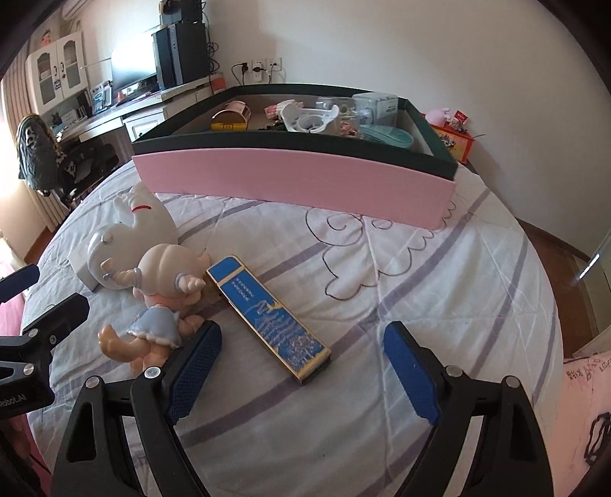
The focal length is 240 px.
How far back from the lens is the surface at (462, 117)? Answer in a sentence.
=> The distance between the camera and the surface at (462, 117) comes out to 0.883 m.
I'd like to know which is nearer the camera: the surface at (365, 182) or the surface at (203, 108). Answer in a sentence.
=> Looking at the surface at (365, 182) and the surface at (203, 108), the camera sits closer to the surface at (365, 182).
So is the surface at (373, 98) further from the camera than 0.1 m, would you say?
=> Yes.
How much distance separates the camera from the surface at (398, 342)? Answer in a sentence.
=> The z-distance from the camera to the surface at (398, 342) is 0.095 m.
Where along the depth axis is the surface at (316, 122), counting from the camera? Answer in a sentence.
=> Measured from the camera, the surface at (316, 122) is 0.198 m away.
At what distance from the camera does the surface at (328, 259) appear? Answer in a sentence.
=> From where the picture was taken, the surface at (328, 259) is about 0.145 m away.
